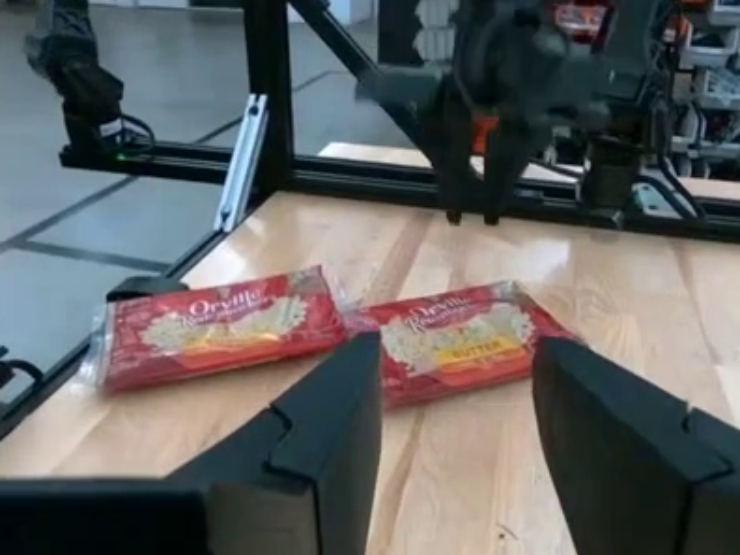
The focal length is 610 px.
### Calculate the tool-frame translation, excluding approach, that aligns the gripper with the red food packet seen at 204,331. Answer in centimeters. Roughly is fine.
left by 14 cm, down by 14 cm

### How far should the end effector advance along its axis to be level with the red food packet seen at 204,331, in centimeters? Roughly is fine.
27 cm

